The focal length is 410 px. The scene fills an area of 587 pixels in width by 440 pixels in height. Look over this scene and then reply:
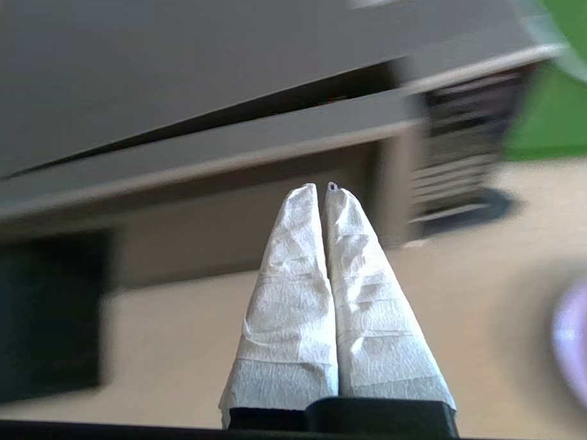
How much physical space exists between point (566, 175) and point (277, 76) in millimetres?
411

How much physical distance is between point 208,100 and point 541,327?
0.424 meters

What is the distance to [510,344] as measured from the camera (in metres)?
0.460

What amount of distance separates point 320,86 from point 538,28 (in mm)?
139

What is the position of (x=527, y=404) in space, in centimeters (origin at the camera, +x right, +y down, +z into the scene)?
(24.6, 19.5, 43.9)

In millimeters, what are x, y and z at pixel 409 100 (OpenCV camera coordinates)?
(73, -76, 264)

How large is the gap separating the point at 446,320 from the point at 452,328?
1.0cm

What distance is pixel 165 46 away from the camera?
1.076ft

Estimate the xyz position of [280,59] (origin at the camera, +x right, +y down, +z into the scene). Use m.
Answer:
(-0.010, -0.115, 0.295)

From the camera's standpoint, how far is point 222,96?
0.294 meters

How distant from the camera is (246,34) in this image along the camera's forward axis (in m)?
0.311

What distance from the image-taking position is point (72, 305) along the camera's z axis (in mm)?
594

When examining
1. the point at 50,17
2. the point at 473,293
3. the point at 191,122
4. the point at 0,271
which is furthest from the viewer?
the point at 0,271

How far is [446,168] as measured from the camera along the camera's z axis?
377mm

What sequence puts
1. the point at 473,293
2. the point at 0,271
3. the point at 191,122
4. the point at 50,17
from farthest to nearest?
1. the point at 0,271
2. the point at 473,293
3. the point at 50,17
4. the point at 191,122

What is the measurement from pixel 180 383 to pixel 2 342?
30.1 cm

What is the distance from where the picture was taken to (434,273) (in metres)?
0.504

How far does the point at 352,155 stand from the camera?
0.937 feet

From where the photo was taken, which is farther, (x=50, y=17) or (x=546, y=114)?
(x=546, y=114)

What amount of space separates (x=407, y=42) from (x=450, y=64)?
33 mm

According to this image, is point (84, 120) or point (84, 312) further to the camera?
point (84, 312)

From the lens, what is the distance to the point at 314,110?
0.276m

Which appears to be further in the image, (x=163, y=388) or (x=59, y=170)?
(x=163, y=388)
